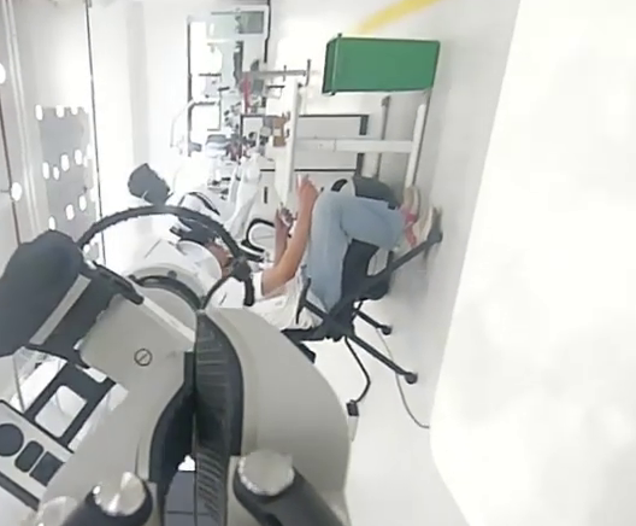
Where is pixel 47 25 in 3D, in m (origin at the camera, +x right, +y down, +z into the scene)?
(-3.287, -2.832, 6.352)

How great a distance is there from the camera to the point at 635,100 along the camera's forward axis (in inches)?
15.36

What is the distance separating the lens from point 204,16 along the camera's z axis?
678.4 centimetres

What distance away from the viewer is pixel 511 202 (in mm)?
525

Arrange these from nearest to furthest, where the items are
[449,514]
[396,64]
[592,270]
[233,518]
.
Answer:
[233,518] < [592,270] < [449,514] < [396,64]

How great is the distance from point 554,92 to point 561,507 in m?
0.30

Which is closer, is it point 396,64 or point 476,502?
point 476,502

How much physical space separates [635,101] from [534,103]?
0.398 feet

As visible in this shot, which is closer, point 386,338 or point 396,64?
point 396,64

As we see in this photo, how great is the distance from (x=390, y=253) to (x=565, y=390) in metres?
2.66

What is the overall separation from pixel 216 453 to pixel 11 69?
713.4 centimetres

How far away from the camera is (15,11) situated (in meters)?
6.28

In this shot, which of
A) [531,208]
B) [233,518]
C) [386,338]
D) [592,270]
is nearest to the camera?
[233,518]

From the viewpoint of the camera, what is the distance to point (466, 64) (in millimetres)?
2506

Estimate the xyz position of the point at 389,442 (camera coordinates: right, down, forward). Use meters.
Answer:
(0.376, 1.024, 3.069)

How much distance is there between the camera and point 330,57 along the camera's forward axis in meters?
2.81

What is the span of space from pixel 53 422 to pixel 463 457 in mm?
408

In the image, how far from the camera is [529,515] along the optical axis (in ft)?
1.41

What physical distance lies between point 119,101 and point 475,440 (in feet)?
23.11

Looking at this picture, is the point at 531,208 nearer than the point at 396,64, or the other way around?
the point at 531,208

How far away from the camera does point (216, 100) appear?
21.600ft

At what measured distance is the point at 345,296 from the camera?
8.757 feet

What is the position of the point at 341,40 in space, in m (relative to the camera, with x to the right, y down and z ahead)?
(0.059, -0.988, 2.730)
